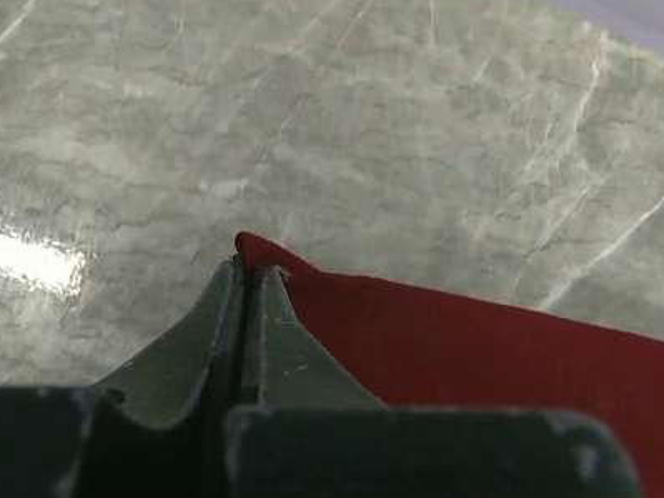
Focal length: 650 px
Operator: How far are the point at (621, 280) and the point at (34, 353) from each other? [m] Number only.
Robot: 0.233
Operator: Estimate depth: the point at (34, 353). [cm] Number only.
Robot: 21.2
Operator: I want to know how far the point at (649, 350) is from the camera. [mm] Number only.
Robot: 275
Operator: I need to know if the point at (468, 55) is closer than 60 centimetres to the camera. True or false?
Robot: true
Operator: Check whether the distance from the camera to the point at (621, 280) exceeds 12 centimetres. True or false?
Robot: true
